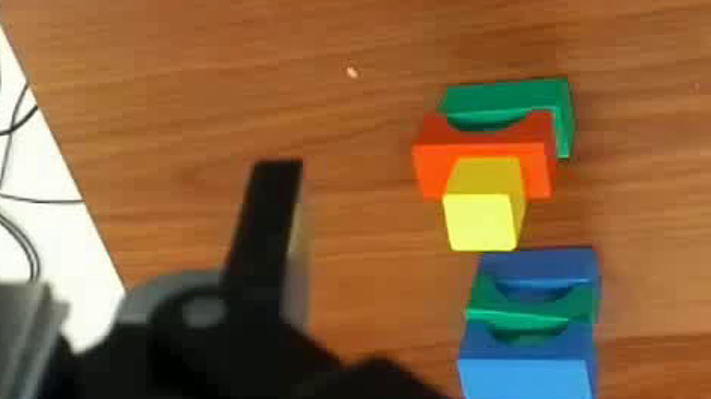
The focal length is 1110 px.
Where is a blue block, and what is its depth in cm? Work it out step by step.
Location: (534, 369)
Edges: (458, 366), (595, 366)
Size in pixels = 595 - 458 = 137 px
Actual size ≈ 6.3 cm
Distance from the camera = focal length × actual size / size in pixels = 1110 × 6.3 / 137 = 51.0 cm
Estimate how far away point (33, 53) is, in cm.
59.7
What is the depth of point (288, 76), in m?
0.565
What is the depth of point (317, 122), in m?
0.576
